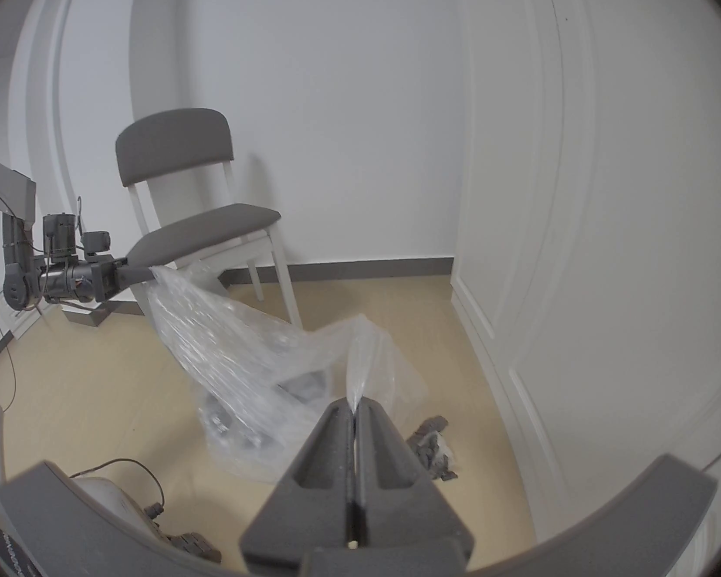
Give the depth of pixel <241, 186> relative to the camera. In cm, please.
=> approximately 83.0 centimetres
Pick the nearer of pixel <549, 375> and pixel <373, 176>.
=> pixel <549, 375>
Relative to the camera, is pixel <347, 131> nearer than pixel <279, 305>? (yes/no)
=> yes
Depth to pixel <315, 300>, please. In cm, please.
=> approximately 94.6 centimetres
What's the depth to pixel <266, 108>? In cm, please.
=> approximately 66.6 centimetres
